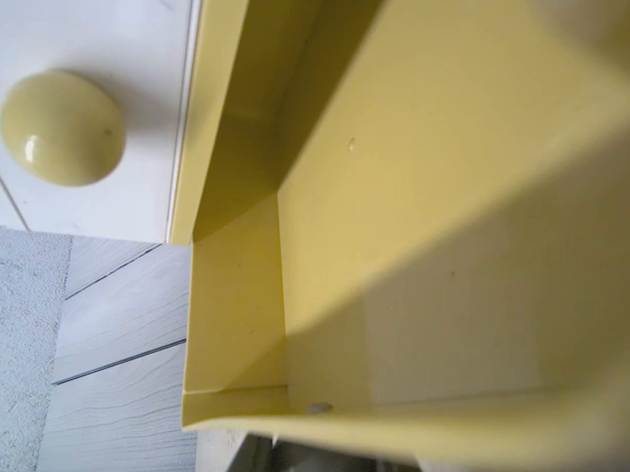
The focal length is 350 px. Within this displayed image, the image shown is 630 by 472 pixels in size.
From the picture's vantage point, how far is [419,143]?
0.09 meters

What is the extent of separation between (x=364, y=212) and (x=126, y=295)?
629mm

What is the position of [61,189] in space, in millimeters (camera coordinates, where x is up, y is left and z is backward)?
(17, 101, -139)

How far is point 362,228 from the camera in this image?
11.9cm

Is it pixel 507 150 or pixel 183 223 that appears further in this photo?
pixel 183 223

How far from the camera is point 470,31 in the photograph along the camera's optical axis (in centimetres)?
7.4

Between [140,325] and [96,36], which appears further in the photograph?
[140,325]

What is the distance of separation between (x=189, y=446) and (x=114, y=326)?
0.755ft

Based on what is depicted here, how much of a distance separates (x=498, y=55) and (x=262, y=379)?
154 millimetres

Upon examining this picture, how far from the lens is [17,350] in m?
0.55

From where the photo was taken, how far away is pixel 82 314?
1.966 ft

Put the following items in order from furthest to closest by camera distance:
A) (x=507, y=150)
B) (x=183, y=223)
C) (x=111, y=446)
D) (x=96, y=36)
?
(x=111, y=446) > (x=183, y=223) > (x=96, y=36) > (x=507, y=150)

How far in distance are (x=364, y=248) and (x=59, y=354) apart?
2.147ft

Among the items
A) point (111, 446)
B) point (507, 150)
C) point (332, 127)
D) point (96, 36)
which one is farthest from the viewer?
point (111, 446)

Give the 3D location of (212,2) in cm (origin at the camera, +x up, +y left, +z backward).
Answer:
(5.2, 2.4, -8.2)

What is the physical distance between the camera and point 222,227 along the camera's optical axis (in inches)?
7.48

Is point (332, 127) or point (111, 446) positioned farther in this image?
point (111, 446)

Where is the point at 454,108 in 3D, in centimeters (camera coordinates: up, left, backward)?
(2.7, -3.2, -7.8)

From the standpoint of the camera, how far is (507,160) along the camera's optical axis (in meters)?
0.07

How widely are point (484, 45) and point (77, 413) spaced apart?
2.340ft

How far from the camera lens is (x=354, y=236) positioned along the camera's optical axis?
0.410ft

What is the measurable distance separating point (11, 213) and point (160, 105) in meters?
0.10

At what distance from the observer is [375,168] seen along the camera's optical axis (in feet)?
0.37
